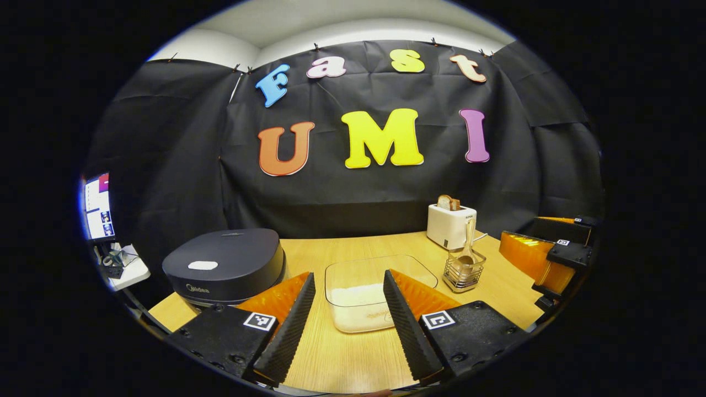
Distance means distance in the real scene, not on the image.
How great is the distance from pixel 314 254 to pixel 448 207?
52.0 centimetres

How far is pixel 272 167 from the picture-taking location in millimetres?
773

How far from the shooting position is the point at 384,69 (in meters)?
0.620

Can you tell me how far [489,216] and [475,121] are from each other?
0.495 meters

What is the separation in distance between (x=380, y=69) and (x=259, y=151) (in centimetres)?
78.1

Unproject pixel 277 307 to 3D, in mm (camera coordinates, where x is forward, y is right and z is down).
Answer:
(80, -45, 74)

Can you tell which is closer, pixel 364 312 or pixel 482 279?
pixel 364 312

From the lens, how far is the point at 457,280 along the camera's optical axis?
29.0 cm

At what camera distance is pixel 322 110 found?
2.374 ft

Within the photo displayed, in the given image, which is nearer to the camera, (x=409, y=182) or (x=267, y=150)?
(x=409, y=182)

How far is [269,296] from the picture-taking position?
9.1 centimetres

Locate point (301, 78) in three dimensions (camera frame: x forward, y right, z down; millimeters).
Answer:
(715, -280, -769)

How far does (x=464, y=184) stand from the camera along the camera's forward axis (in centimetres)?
64.9

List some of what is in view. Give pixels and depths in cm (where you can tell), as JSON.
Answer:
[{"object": "toaster", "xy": [450, 225], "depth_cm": 49.1}, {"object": "chopstick holder", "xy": [464, 270], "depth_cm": 27.8}, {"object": "rice cooker", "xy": [226, 264], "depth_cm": 17.1}, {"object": "monitor", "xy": [98, 207]}, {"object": "bench", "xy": [342, 353]}, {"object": "rice container", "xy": [369, 292], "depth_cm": 32.3}]

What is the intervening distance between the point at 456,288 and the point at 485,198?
0.556 meters

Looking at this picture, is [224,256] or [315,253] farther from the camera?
[315,253]

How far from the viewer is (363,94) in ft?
2.177

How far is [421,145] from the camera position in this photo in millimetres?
648
